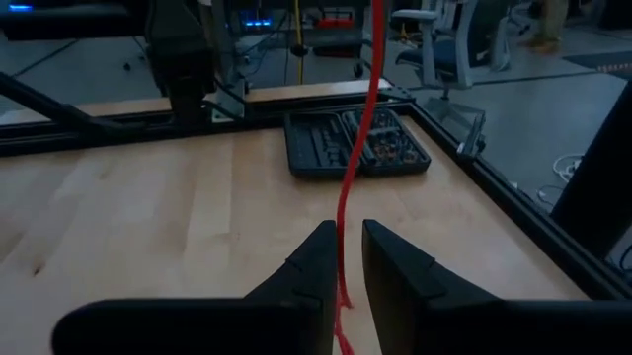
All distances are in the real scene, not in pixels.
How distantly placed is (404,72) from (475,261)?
2681 millimetres

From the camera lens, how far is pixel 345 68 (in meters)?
3.07

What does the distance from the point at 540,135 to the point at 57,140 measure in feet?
8.07

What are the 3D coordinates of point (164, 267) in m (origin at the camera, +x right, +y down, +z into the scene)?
(-0.145, 0.084, 0.298)

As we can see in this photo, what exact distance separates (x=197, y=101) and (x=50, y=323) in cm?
32.7

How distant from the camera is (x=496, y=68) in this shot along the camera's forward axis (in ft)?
5.73

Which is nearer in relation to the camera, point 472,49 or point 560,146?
point 472,49

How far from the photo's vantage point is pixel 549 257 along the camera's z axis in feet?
1.00

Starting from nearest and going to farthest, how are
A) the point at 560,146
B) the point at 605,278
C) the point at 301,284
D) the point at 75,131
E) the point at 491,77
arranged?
1. the point at 301,284
2. the point at 605,278
3. the point at 75,131
4. the point at 560,146
5. the point at 491,77

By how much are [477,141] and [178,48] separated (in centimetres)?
41.7

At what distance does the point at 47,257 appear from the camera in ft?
1.01

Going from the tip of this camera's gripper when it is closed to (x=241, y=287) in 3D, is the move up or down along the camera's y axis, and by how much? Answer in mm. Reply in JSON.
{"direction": "down", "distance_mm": 77}

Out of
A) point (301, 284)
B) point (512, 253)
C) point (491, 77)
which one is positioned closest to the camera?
point (301, 284)

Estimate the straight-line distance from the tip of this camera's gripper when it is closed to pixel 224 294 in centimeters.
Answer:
20.6

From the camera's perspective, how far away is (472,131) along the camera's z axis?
440mm

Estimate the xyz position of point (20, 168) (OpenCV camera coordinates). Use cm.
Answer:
(-41.2, -1.4, 43.6)

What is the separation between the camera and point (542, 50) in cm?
366.8

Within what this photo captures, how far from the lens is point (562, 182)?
5.465 ft

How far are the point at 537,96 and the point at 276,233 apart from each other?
3032 millimetres

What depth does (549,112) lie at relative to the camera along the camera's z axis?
2358 mm

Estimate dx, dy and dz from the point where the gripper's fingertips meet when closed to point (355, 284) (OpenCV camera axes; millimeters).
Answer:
(21, 75, 173)

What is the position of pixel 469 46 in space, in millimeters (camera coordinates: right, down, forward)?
(787, -690, 1663)

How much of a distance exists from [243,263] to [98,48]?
15.162ft

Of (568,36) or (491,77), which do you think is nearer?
(491,77)

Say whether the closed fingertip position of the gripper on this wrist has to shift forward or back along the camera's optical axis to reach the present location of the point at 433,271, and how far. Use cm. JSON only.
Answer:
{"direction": "back", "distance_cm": 4.1}

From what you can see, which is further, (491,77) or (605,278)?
(491,77)

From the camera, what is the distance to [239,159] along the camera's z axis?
447 millimetres
